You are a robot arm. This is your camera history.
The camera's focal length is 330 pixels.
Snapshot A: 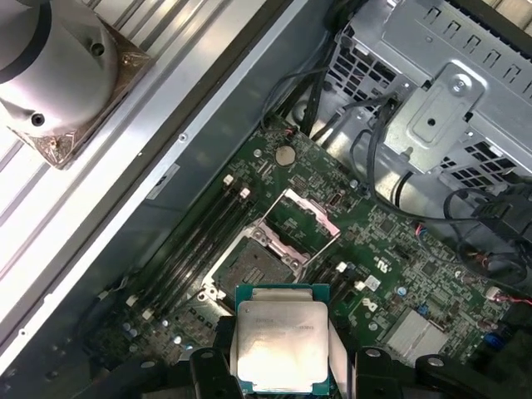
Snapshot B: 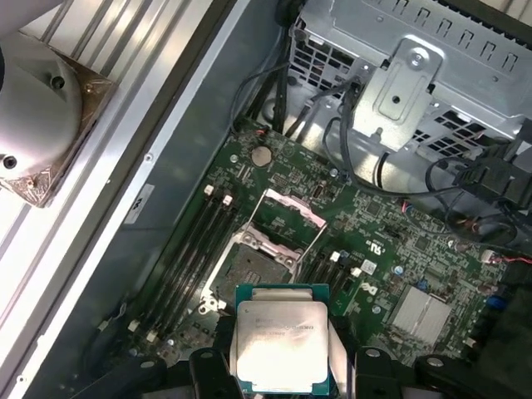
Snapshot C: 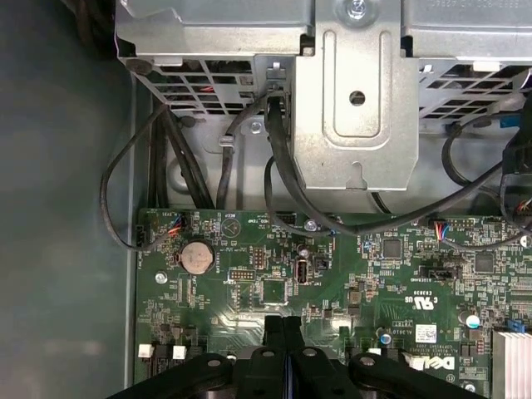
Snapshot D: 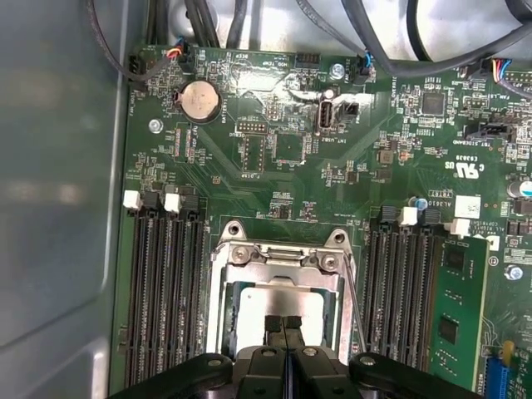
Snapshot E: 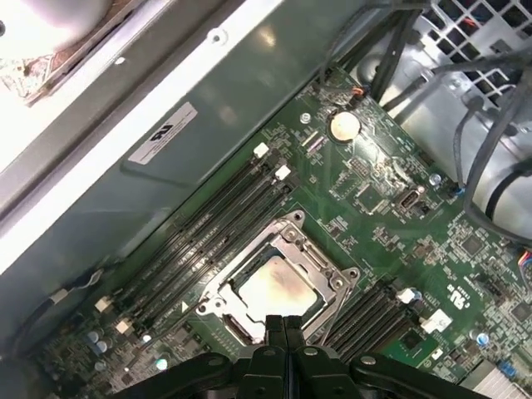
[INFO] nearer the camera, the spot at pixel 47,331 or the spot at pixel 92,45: spot at pixel 47,331
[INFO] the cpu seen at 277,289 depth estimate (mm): 224
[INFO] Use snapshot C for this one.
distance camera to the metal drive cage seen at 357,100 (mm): 130
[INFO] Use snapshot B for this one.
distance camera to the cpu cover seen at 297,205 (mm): 326
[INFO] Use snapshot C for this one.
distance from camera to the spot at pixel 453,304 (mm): 206
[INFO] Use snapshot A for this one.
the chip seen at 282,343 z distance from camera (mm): 153
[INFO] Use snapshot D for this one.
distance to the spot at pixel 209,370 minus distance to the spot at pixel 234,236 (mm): -75
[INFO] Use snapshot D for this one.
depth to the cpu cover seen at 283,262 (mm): 169
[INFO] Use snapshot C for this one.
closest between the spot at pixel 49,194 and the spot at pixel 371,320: spot at pixel 49,194
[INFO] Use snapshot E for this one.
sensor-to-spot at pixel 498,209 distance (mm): 243
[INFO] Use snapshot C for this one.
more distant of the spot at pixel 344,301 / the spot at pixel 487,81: spot at pixel 344,301
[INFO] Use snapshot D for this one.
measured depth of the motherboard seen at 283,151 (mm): 175
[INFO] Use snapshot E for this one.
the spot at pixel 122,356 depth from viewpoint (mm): 234
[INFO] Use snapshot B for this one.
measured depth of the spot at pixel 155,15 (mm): 368
